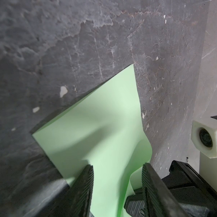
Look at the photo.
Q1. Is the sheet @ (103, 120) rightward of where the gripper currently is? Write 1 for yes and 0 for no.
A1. 0

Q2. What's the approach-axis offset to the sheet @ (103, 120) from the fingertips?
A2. Approximately 2.2 cm.

